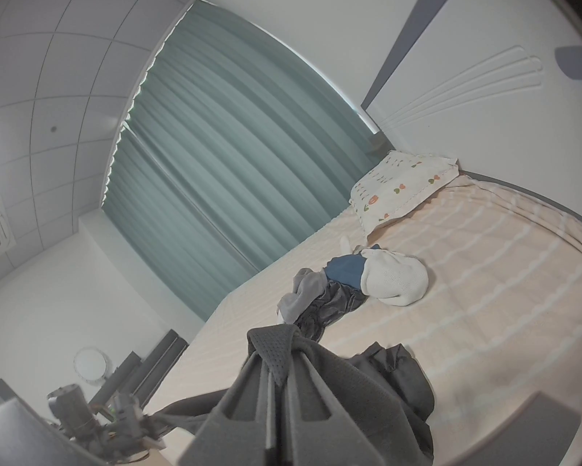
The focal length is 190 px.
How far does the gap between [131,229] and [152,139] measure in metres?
1.477

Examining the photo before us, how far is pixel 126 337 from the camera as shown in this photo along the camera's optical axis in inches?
74.40

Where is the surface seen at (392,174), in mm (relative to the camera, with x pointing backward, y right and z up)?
(-777, 451, 264)

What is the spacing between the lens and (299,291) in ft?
1.662

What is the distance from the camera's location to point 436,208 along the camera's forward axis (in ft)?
1.761

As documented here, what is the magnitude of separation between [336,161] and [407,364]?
1.514 metres

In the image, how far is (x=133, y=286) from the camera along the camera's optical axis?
2179mm

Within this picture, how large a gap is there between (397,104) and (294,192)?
1.146m

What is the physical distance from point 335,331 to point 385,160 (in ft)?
3.357

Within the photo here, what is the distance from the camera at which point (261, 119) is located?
4.858 feet

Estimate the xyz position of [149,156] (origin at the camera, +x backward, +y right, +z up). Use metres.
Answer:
(-1.790, -1.629, 0.945)

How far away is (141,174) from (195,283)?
65.35 inches

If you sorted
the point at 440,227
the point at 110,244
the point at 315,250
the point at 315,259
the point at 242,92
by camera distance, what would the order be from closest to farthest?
the point at 440,227, the point at 315,259, the point at 315,250, the point at 242,92, the point at 110,244

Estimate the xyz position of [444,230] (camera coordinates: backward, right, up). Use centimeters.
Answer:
(-44.2, 42.0, 1.4)

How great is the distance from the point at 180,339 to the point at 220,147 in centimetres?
270.5

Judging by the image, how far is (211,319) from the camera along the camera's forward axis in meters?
1.486

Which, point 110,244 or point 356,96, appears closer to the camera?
point 356,96

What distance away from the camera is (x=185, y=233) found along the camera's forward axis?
2120 millimetres

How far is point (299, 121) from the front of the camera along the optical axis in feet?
4.733

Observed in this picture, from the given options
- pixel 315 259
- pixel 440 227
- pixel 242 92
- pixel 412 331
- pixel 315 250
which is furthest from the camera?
pixel 242 92

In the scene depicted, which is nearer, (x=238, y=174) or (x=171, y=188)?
(x=238, y=174)

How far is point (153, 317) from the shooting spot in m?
2.272

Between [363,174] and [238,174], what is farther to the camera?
[238,174]
